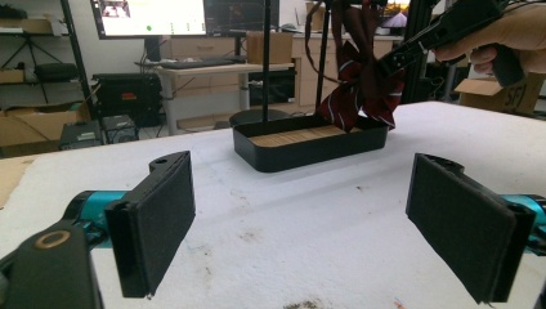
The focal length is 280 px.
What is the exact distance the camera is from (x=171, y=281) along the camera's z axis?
173 mm

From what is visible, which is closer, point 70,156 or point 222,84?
point 70,156

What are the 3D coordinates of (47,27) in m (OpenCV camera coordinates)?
(-1.848, -1.038, 2.266)

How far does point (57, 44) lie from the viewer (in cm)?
251.5

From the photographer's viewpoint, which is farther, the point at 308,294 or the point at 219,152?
the point at 219,152

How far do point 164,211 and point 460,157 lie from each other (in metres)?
0.394

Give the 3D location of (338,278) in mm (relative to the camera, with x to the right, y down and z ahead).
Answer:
(41, 78, 175)

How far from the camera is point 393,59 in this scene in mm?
355

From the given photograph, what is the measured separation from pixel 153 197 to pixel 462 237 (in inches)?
3.17

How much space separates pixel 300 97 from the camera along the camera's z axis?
248.1 cm

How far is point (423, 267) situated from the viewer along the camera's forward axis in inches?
7.27

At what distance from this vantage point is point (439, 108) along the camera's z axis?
24.76 inches

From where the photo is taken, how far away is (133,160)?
345 mm

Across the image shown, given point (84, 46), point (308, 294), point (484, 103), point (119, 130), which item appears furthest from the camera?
point (84, 46)

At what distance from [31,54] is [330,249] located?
332.7 centimetres

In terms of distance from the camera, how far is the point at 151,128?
8.656 feet

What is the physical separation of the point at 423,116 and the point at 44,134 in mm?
2466

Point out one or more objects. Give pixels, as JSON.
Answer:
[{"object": "striped tie", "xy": [362, 83]}]
